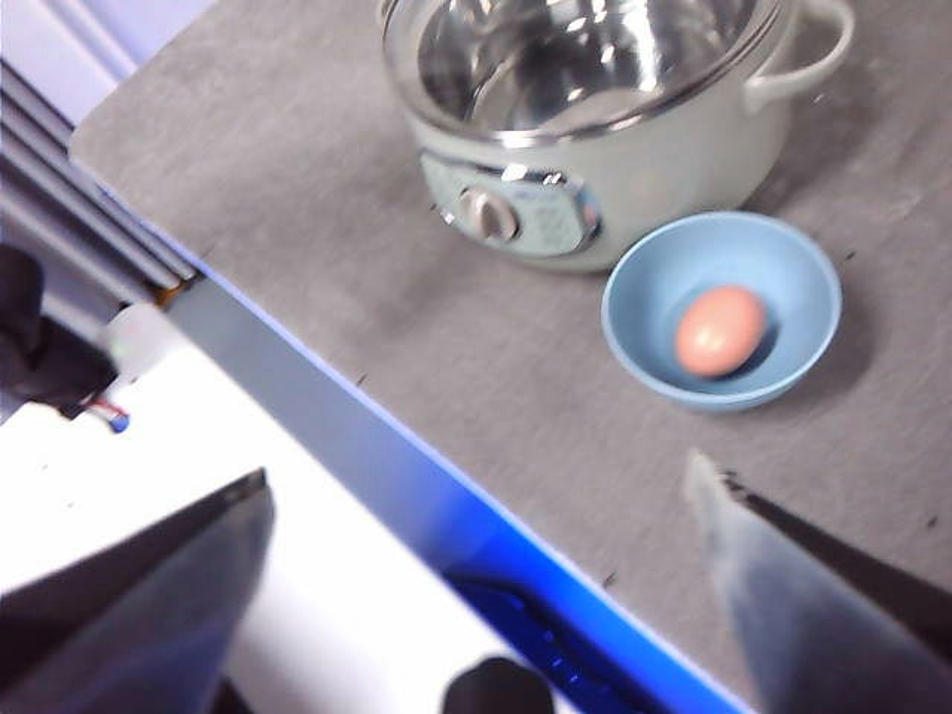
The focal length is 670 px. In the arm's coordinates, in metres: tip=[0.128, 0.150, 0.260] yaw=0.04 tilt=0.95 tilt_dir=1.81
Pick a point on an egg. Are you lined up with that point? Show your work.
Egg: pixel (722, 329)
Going straight down, the gripper lands at: (613, 662)
Offset right in the image ~ 0.078 m
Offset up in the image ~ 0.159 m
Image right, in the arm's axes = (cos(yaw), sin(yaw)) = (cos(0.04), sin(0.04)) = (0.999, 0.040)
Image up, in the arm's axes = (-sin(yaw), cos(yaw)) = (-0.040, 0.999)
Move = offset right * image right + offset up * image up = 0.078 * (0.999, 0.040) + 0.159 * (-0.040, 0.999) = (0.072, 0.162) m
New position = tip + move = (0.128, 0.150) + (0.072, 0.162) = (0.200, 0.312) m
Distance to move = sqrt(0.072**2 + 0.162**2) = 0.177 m
Lined up (within 0.02 m)? 0.177 >= 0.02, so no
